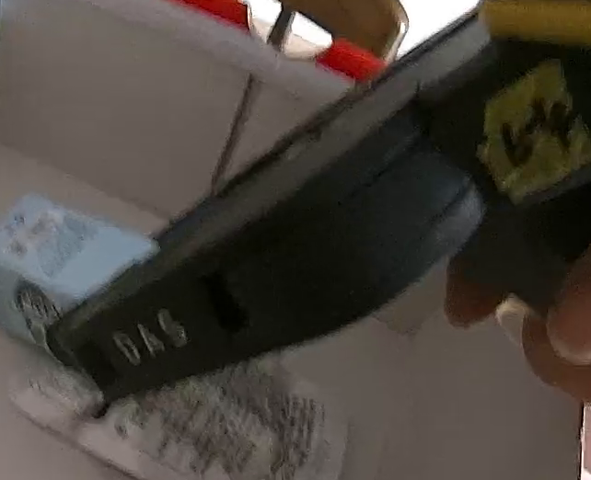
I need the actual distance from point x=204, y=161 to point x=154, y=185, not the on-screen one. 2.6 cm
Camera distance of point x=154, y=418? 20.3 cm or so.
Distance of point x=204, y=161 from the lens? 24.6 cm.
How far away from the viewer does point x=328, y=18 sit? Its depth is about 51.3 cm.
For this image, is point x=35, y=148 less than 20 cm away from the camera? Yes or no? no
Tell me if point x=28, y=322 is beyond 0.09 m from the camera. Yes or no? yes
